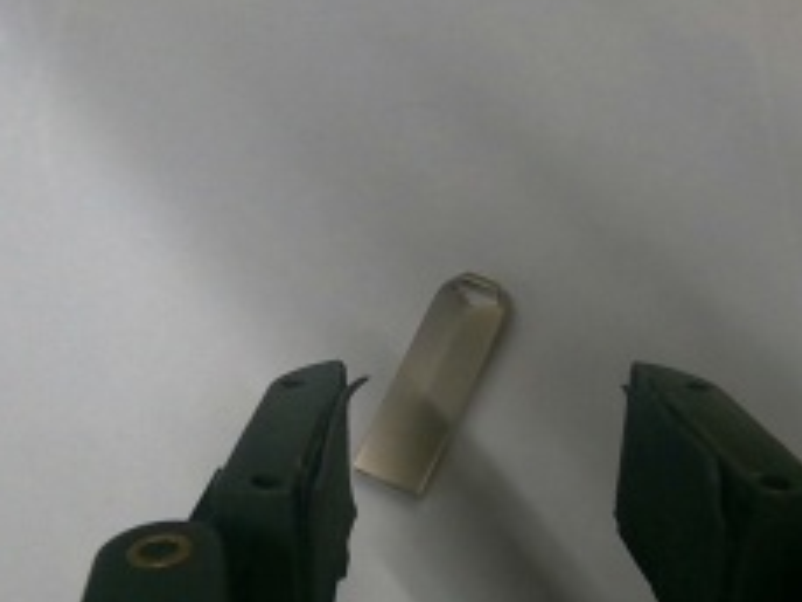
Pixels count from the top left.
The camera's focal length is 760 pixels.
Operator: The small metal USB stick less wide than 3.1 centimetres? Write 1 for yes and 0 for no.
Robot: 1
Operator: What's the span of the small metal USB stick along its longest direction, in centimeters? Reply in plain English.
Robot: I'd put the small metal USB stick at 3.9 centimetres.
